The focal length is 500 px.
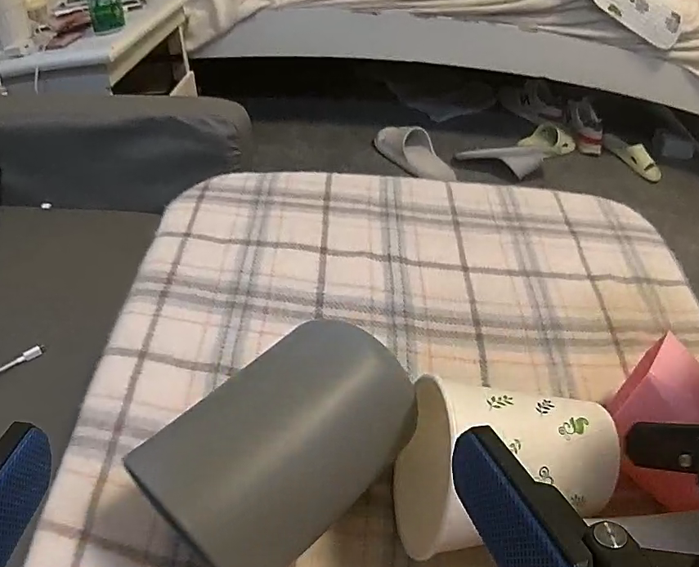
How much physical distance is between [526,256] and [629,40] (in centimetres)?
122.7

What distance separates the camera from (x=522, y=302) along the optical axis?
300 millimetres

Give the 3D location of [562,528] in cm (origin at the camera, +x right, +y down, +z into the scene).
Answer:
(4.0, 4.2, 7.6)

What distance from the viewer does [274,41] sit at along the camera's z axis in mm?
1231

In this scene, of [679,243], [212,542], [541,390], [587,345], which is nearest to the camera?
[212,542]

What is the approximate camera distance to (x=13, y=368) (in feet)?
1.502

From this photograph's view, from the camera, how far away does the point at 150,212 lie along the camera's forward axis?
66.6 centimetres

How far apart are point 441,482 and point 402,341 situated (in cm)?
12.1

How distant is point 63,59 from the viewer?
73.8 centimetres

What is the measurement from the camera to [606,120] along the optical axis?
1532 mm

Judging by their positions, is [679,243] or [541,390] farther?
[679,243]

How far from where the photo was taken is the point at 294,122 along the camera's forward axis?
1.479m

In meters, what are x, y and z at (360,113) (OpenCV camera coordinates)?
(0.047, -0.533, 1.535)

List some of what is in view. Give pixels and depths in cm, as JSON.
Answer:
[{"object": "plaid counter", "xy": [432, 252], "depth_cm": 32.9}, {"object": "grey cup", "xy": [276, 448], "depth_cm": 16.0}, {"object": "leaf-print cup", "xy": [554, 446], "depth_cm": 16.9}]

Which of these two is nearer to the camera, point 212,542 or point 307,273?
point 212,542

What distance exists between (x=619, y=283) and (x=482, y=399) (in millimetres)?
202

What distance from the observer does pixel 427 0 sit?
3.752ft

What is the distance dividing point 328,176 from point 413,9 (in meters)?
1.005
